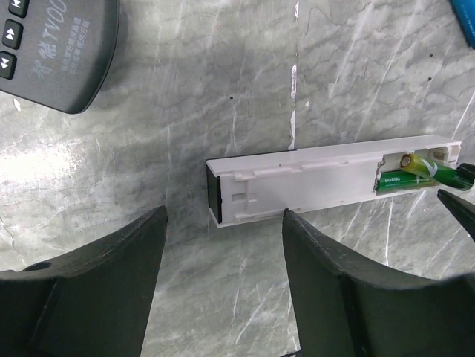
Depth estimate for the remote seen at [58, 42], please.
3.7 inches
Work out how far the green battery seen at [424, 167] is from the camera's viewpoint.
6.3 inches
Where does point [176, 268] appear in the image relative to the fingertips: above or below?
below
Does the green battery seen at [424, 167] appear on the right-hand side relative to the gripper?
yes
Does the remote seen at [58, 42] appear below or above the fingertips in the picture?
above
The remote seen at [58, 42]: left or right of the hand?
left
